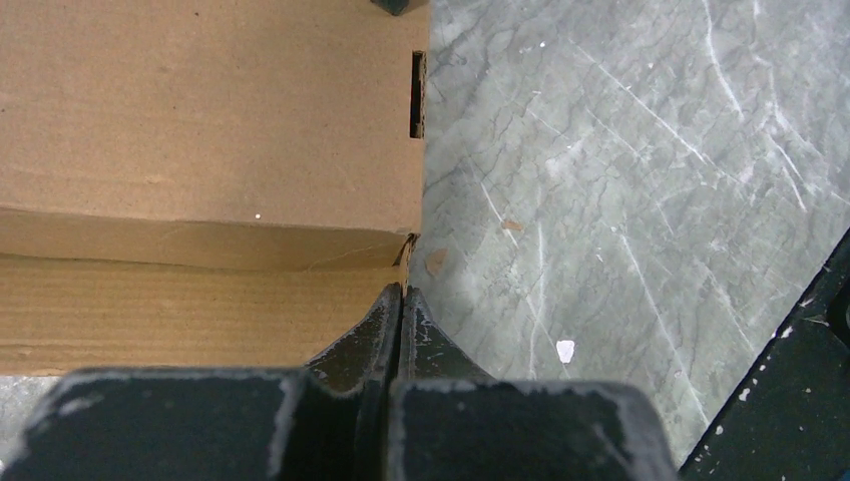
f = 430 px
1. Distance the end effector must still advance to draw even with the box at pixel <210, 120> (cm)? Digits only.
2.4
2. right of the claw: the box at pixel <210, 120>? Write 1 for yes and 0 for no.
0
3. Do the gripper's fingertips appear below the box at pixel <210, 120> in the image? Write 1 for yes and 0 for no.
1
